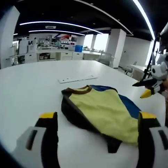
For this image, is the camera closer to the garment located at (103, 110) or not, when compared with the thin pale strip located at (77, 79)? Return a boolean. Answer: True
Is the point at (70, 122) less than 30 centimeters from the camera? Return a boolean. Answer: True
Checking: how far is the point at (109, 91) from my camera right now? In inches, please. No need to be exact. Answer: 14 inches.
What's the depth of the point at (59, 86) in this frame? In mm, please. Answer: 401 millimeters.
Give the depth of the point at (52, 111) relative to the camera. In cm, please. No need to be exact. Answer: 25 centimeters.
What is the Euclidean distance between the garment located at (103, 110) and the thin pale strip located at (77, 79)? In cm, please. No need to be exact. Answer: 29 centimeters.
